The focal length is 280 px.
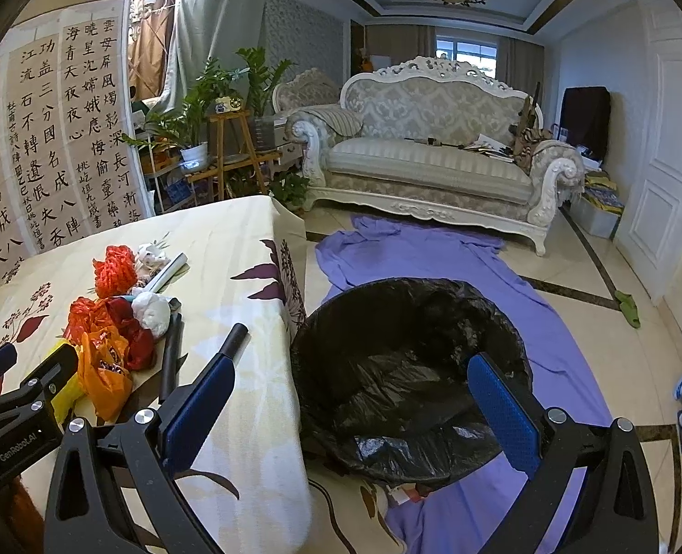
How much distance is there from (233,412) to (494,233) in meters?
1.83

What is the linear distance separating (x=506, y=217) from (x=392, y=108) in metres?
1.22

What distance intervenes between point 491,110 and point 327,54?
313.8 centimetres

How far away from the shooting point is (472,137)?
1.76 meters

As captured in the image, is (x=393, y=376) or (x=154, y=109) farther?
(x=154, y=109)

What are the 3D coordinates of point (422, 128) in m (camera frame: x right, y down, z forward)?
(0.608, -1.130, 1.880)

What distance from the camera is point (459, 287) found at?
366mm

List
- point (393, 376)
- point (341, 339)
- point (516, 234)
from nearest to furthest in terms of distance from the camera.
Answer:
1. point (341, 339)
2. point (393, 376)
3. point (516, 234)

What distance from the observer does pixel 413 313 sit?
0.40 m

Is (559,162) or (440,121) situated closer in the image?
(559,162)

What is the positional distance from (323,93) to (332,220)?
2.66 meters

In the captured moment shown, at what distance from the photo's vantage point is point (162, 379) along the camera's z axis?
0.18 metres

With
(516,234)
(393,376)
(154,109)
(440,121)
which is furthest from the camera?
(440,121)

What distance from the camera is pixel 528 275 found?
4.237 ft

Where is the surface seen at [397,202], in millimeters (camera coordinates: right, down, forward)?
(347, -455, 1674)

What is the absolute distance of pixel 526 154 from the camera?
1.35m

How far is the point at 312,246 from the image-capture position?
5.084 ft

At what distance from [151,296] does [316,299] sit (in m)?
1.00

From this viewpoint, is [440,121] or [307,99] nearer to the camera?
[440,121]

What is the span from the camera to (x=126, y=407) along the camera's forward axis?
0.16 metres

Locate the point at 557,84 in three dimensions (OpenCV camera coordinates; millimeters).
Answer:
(3505, -3183, 2749)

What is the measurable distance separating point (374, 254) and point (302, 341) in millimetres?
1176

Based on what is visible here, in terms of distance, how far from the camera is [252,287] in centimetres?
27.6
